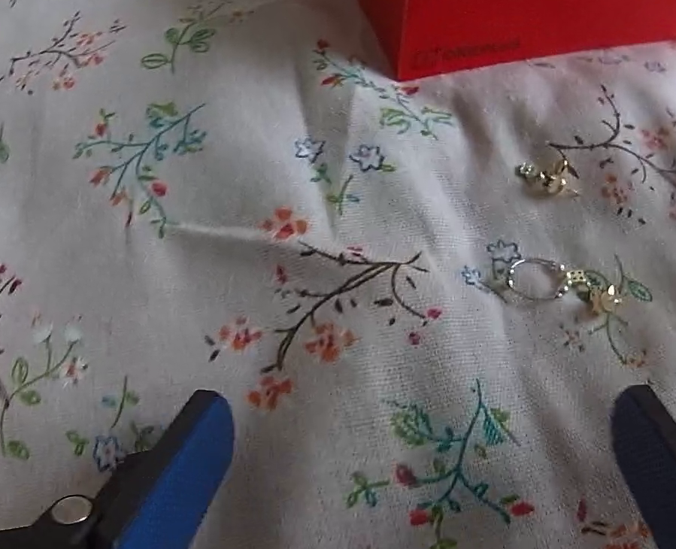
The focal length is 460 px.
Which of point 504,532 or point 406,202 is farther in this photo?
point 406,202

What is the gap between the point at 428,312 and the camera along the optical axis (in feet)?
0.454

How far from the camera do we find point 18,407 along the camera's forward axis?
130mm

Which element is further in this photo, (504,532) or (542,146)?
(542,146)

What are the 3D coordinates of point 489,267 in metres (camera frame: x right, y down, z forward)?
(0.041, -0.002, 0.145)

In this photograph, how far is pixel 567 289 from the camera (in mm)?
142

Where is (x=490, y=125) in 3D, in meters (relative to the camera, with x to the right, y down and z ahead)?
(0.048, -0.048, 0.168)

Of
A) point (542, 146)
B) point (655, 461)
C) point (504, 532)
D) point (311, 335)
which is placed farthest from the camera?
point (542, 146)

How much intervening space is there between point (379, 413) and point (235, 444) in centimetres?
3.5

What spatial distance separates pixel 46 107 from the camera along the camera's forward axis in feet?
0.589

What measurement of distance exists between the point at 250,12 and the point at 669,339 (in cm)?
18.2

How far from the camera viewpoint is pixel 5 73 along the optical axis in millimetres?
192

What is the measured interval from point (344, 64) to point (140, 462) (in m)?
0.140

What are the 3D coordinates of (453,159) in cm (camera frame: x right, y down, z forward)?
(3.4, -3.5, 16.2)

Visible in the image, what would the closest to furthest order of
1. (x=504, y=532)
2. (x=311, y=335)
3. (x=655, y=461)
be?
(x=655, y=461) < (x=504, y=532) < (x=311, y=335)

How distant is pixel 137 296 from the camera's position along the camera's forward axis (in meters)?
0.144

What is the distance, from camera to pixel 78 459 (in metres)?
0.123

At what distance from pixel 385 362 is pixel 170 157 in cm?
9.1

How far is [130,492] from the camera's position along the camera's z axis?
8.1 centimetres

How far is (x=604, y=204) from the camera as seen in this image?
6.02 inches

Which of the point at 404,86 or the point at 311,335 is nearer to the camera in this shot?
the point at 311,335

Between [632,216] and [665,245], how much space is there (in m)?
0.014

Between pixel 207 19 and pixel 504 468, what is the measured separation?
18.3 cm
